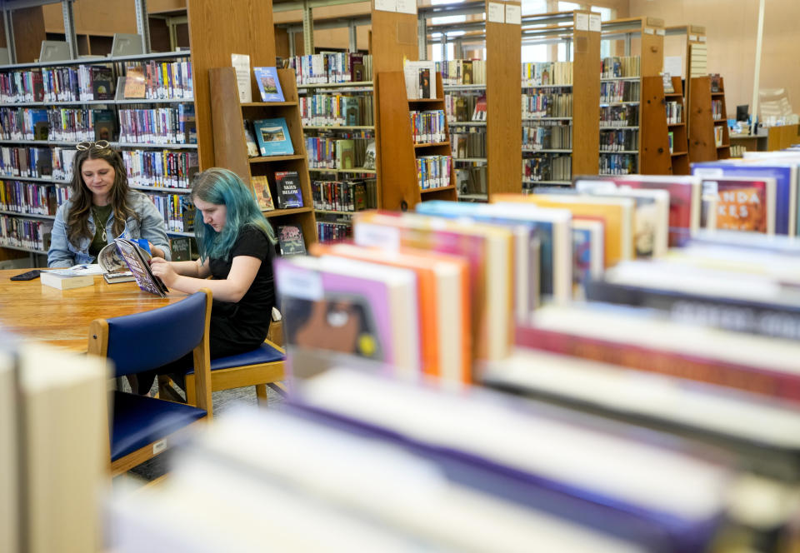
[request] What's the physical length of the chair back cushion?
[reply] roughly 38 centimeters
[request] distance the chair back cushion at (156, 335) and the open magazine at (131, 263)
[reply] roughly 86 centimeters
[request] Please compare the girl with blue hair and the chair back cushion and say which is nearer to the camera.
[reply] the chair back cushion
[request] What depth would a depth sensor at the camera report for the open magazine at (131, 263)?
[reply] roughly 480 centimeters
